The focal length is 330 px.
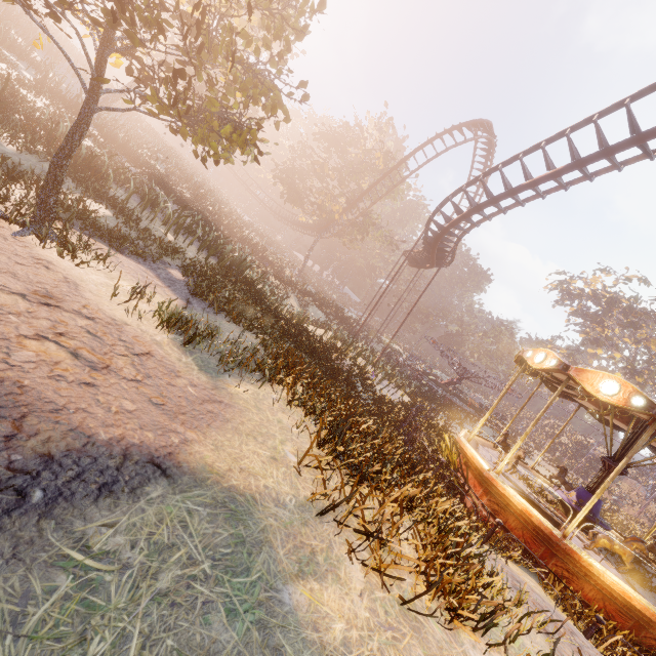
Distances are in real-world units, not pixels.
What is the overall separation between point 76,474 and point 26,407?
0.75 meters

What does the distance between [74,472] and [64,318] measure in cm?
243

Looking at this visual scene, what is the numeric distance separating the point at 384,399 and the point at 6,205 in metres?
13.8

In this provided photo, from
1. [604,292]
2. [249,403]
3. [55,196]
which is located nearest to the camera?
[249,403]

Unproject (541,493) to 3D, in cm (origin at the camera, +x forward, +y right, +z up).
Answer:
(1033, 673, -521)

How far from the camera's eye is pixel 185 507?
2586 mm

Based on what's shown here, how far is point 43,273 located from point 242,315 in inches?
175

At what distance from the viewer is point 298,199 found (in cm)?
3700

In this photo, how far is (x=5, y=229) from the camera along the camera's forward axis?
5.20 m

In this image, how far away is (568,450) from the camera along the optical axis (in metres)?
44.7

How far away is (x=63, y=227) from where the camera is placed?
6121 millimetres

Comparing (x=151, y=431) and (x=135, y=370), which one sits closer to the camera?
(x=151, y=431)

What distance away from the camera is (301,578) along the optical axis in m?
2.62

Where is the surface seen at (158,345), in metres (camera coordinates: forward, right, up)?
(4.73, -2.44, -0.26)

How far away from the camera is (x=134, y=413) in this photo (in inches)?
126

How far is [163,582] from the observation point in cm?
203

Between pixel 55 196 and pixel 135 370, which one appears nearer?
pixel 135 370

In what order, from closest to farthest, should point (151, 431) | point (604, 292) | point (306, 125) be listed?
point (151, 431), point (604, 292), point (306, 125)

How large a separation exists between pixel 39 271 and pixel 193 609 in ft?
16.2

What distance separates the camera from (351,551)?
314 cm

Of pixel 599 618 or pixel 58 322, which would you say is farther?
pixel 599 618

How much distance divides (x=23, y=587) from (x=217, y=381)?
10.5 ft

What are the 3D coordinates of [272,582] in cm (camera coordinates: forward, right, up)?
(244, -42, -190)
